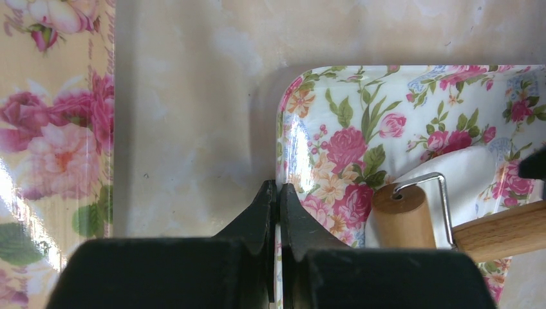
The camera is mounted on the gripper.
Operator: Would the gripper have to move left or right to meet the wooden roller near (x=505, y=234)?
Robot: Right
Operator: How far in front of the tool tip does the tray near (x=370, y=119) sit along the tool axis, ignoring sideways offset?
Robot: 3.8 cm
Operator: The tray near (x=370, y=119), left of the hand or right of it?
Robot: Right
